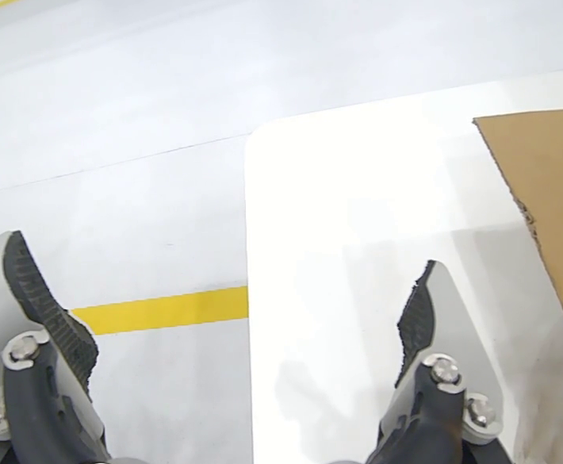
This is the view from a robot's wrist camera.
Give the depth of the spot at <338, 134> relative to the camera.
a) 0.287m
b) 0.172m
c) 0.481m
c
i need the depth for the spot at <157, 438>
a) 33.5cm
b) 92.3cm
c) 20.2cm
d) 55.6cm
b
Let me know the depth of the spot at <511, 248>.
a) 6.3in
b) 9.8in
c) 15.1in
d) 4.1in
c
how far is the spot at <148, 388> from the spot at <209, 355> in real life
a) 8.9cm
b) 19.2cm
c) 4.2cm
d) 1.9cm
b
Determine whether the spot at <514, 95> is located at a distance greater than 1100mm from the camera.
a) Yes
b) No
b
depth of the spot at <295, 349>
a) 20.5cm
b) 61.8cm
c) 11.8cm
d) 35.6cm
d
